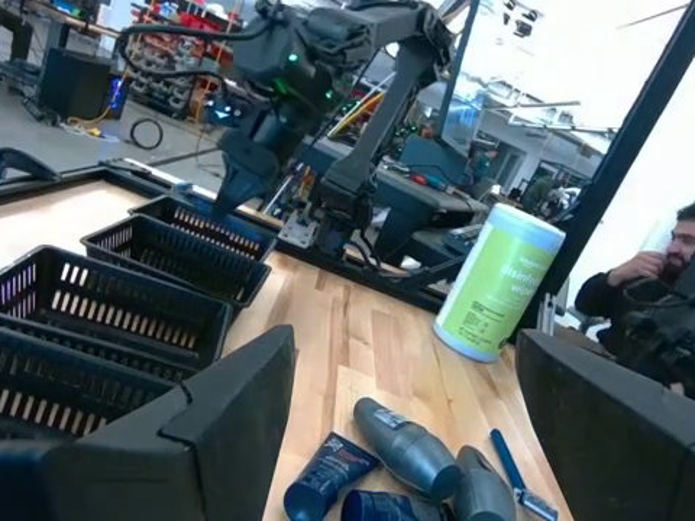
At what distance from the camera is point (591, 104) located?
4314mm

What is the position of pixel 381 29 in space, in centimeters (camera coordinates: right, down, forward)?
(4.1, -27.7, 56.1)

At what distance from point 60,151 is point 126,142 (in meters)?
0.719

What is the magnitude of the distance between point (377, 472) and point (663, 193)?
14.846ft

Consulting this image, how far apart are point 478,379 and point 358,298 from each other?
211 mm

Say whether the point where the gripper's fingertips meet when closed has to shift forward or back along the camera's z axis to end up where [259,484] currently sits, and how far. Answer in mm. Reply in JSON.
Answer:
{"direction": "back", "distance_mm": 26}

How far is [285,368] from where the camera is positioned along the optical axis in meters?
0.096

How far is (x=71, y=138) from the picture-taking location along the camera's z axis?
11.445 ft

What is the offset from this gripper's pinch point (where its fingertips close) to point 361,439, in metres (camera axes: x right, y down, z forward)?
(-0.001, 0.142, 0.313)

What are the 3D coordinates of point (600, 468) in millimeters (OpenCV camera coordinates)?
(41, 34, 74)

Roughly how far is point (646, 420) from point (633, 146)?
2.619 ft

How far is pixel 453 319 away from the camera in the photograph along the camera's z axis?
0.700m

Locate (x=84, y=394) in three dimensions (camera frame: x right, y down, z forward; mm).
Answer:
(-165, 84, 297)

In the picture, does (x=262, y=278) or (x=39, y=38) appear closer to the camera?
(x=262, y=278)

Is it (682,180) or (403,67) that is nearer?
(403,67)

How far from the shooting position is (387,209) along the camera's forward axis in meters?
1.154

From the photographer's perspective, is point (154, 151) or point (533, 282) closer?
point (533, 282)

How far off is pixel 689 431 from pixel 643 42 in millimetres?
5143

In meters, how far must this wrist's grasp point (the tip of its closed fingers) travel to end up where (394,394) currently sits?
0.432

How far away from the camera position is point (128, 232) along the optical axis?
0.515 meters

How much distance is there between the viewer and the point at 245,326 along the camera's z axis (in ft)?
1.721

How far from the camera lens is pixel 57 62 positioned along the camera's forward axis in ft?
11.397

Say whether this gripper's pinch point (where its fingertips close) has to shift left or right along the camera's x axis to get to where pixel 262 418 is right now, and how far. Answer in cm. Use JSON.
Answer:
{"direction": "left", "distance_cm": 2.9}

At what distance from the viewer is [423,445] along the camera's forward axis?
368 millimetres

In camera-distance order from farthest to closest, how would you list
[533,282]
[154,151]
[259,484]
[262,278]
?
[154,151], [533,282], [262,278], [259,484]

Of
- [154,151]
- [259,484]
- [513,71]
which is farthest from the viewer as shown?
[513,71]

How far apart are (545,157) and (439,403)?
14.522 ft
